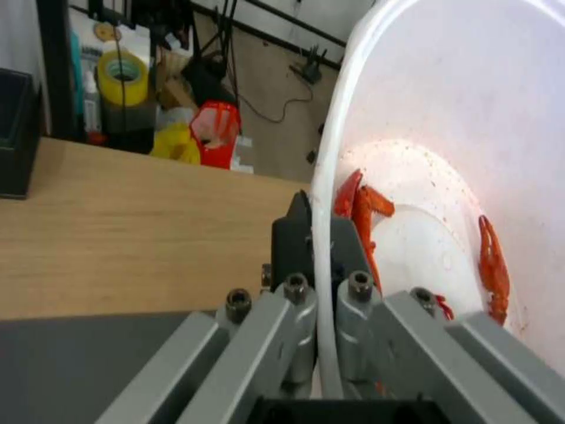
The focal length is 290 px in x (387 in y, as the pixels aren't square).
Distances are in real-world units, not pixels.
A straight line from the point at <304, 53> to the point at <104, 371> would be 2958mm long.
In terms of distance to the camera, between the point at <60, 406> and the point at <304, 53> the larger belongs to the point at <304, 53>.
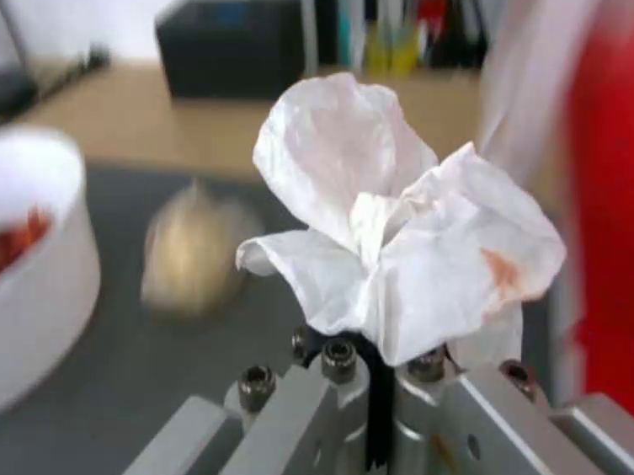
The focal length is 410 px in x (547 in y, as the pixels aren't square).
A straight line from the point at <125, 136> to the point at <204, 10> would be 195mm long.
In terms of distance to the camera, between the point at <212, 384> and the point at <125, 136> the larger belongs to the point at <125, 136>.
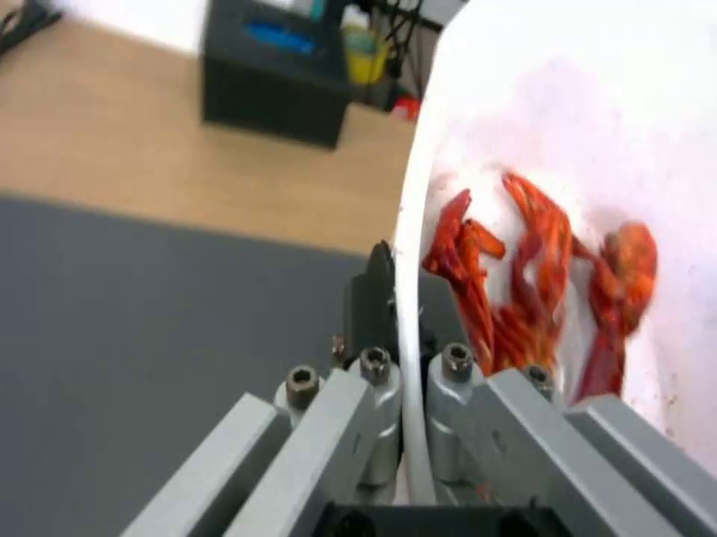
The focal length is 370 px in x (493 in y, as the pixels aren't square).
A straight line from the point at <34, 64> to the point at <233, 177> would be 290mm long.
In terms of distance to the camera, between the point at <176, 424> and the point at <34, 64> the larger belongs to the point at <34, 64>.
